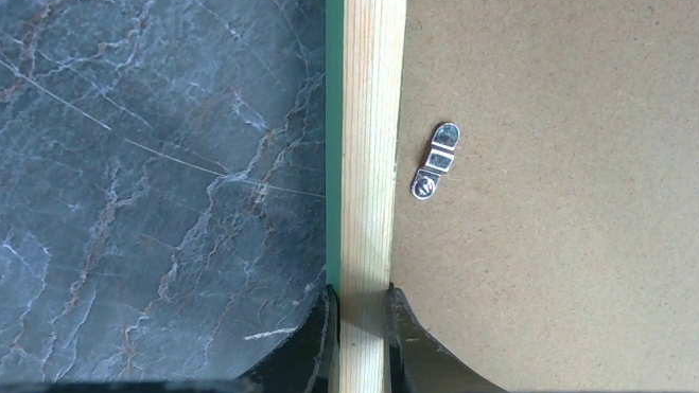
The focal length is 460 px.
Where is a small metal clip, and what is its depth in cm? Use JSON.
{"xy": [446, 138], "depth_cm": 12.9}
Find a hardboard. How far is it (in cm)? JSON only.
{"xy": [601, 258], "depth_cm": 17.2}
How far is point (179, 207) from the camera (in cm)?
12.9
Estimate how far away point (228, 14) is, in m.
0.11
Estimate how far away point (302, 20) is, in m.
0.12
